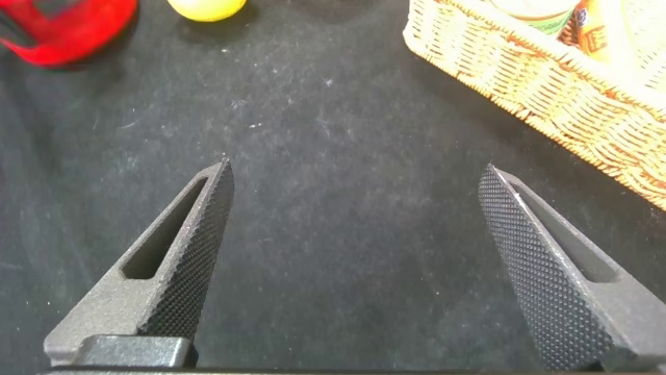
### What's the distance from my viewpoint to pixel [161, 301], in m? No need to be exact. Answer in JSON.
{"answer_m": 0.08}

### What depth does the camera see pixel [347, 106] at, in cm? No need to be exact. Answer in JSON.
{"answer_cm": 28}

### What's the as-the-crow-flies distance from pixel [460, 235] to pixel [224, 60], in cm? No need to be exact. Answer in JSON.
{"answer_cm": 26}

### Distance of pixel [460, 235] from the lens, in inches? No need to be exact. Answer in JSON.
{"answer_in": 9}

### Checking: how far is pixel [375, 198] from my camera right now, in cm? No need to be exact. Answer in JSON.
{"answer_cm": 25}

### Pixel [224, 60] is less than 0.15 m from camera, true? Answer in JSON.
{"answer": false}

